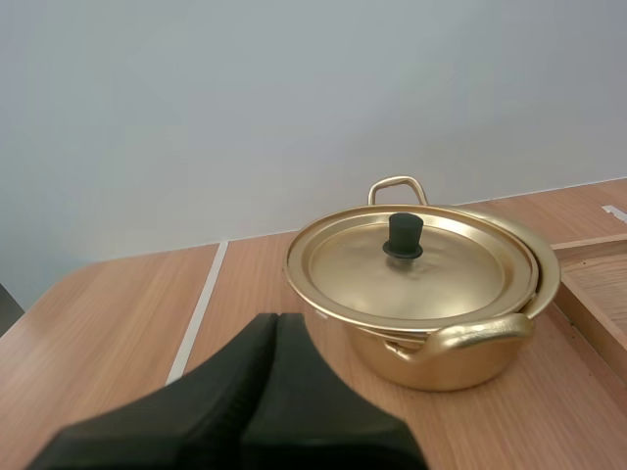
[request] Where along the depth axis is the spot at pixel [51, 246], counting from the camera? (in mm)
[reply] Close to 501 mm.
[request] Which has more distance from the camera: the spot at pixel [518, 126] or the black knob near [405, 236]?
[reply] The spot at pixel [518, 126].
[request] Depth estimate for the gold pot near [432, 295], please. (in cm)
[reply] Depth: 23.2 cm.
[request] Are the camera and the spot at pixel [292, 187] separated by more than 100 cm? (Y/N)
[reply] N
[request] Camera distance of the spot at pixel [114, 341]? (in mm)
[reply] It's roughly 357 mm from the lens.
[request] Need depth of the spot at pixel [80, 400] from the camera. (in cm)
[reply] Estimated at 29.7 cm.
